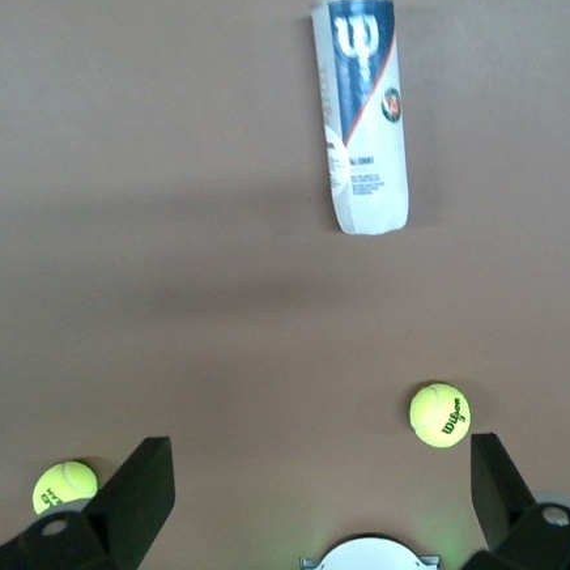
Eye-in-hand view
Can you tell me how I should move the hand, sideways, vertically and forward or back, to get to the can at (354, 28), in mm? Answer in JSON. Count right and up and forward as positive.
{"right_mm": 13, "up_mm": 223, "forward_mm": 290}

